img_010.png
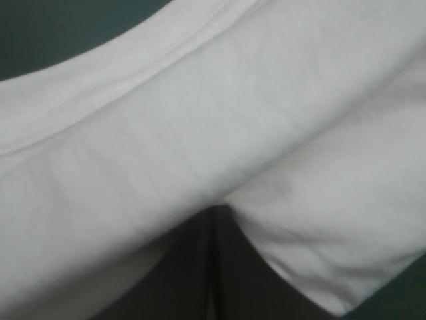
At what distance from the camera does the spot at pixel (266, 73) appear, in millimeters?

approximately 105mm

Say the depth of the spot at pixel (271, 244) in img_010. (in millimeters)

approximately 114mm

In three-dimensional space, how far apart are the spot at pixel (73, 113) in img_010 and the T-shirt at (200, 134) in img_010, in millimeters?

approximately 47mm

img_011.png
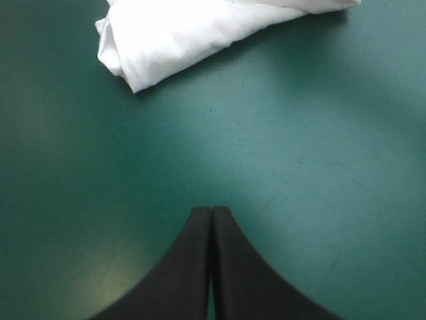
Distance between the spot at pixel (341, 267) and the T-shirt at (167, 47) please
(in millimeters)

approximately 260mm

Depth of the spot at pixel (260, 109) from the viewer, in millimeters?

approximately 322mm

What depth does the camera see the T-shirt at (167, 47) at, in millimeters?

approximately 325mm

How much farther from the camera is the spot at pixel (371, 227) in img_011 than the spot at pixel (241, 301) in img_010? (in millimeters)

232mm

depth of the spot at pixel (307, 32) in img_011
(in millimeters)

approximately 331mm

